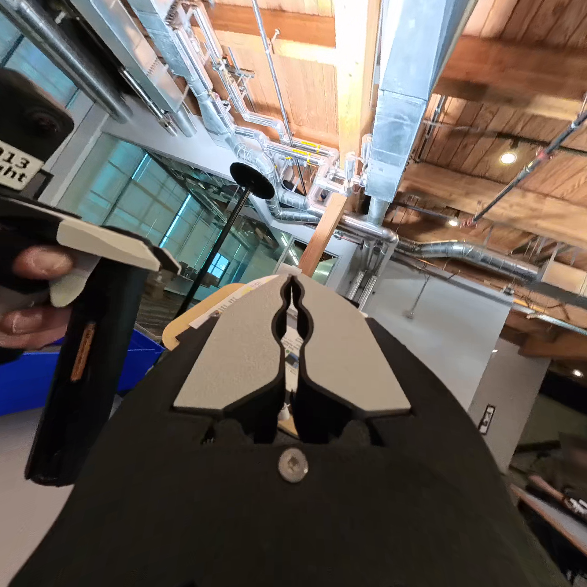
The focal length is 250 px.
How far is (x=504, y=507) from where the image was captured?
0.156 ft

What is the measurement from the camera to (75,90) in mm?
3995

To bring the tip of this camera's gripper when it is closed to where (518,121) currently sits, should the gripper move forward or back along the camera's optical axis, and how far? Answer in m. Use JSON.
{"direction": "forward", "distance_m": 1.997}

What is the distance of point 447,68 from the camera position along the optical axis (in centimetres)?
177.5

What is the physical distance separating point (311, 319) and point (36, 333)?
0.213 m

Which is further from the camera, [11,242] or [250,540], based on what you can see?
[11,242]

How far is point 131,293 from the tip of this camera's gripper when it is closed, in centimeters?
12.2

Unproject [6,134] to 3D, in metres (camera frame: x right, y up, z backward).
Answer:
(-0.204, 0.113, -0.175)

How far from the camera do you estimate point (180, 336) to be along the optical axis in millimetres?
446

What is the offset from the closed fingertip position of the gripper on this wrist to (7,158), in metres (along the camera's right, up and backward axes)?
(-0.213, 0.092, -0.040)

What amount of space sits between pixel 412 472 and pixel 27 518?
402 mm

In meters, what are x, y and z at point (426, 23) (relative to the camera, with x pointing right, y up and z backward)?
(0.638, 1.294, -1.178)

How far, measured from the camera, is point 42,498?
27.1 centimetres

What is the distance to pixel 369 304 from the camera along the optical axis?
462.5cm

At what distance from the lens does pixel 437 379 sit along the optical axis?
0.072 metres

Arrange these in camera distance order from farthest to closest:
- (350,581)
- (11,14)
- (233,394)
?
1. (11,14)
2. (233,394)
3. (350,581)

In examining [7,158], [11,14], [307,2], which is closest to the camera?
[7,158]

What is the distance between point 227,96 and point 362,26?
265.4 cm

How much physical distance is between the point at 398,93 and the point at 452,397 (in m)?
2.060

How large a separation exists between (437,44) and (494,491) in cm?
187.4

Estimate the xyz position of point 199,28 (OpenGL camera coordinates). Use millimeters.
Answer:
(-930, 2633, -2445)

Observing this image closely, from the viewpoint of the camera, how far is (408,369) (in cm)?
7.5

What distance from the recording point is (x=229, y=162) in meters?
3.565

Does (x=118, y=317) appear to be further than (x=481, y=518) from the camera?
Yes

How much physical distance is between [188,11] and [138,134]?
2365mm

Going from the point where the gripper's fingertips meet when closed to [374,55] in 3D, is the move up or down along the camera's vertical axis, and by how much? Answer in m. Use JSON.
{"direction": "up", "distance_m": 1.755}

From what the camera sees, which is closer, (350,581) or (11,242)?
(350,581)
